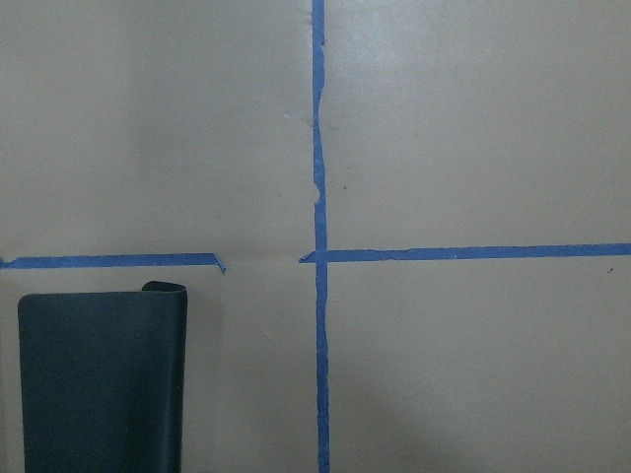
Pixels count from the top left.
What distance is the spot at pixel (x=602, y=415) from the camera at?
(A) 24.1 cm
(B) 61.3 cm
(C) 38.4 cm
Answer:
C
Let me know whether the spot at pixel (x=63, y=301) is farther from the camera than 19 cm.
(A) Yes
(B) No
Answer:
A
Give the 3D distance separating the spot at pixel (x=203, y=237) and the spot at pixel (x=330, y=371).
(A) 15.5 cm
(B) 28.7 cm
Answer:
A
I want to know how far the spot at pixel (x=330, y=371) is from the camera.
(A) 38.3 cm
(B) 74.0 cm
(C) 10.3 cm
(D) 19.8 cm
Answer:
A
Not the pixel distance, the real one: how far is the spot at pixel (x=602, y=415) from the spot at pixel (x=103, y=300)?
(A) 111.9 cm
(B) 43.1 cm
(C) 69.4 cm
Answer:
B
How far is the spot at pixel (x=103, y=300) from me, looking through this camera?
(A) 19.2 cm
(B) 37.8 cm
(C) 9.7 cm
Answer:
B
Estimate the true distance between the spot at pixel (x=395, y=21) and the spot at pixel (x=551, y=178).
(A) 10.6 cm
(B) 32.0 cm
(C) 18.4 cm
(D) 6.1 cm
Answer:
C
